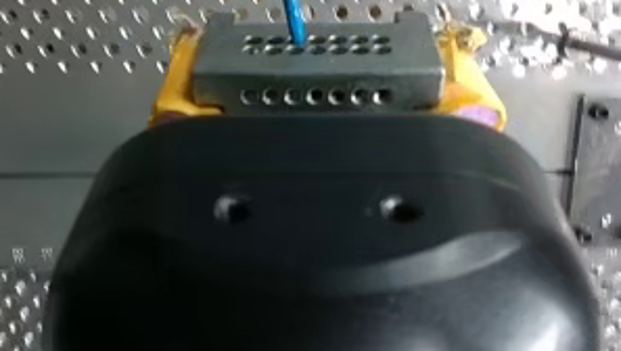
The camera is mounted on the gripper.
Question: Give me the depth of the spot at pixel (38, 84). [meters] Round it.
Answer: ~0.39 m

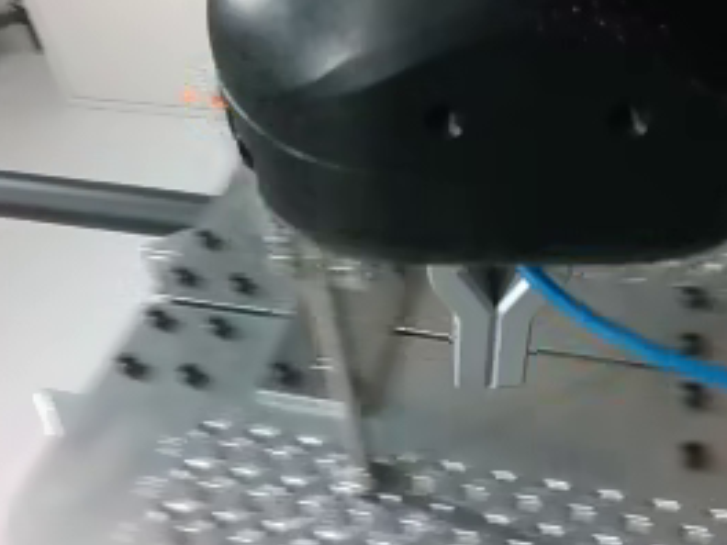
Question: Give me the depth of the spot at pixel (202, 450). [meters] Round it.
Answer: ~0.34 m

